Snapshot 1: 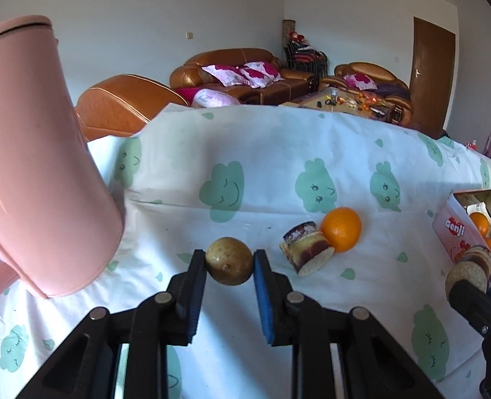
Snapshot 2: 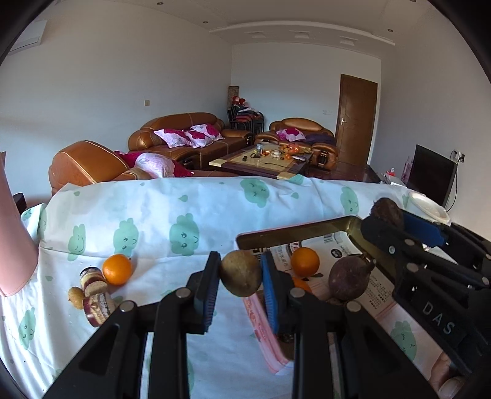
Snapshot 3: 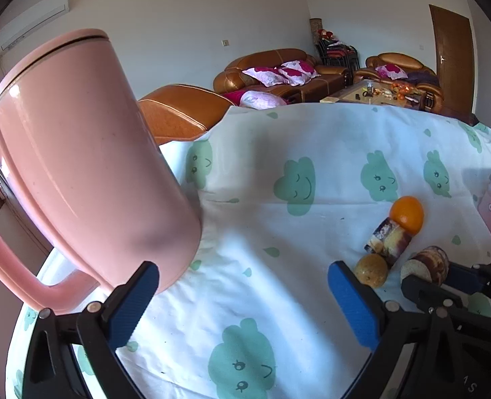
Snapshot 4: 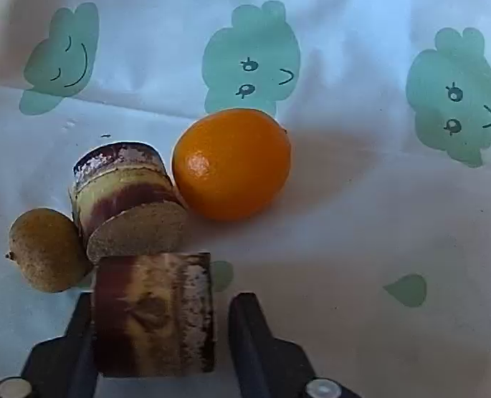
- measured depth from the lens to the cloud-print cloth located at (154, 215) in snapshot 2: 259mm.
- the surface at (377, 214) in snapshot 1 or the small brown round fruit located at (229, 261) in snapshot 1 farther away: The surface at (377, 214) in snapshot 1.
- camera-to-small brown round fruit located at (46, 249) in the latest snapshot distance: 120mm.
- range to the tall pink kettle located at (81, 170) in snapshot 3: 93mm.
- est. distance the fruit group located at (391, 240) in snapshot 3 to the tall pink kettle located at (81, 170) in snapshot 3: 211mm.
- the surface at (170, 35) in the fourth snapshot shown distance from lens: 193mm.
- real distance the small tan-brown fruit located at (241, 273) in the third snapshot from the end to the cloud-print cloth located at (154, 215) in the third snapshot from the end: 205mm.
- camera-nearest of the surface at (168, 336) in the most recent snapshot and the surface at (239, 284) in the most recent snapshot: The surface at (168, 336) in the most recent snapshot.
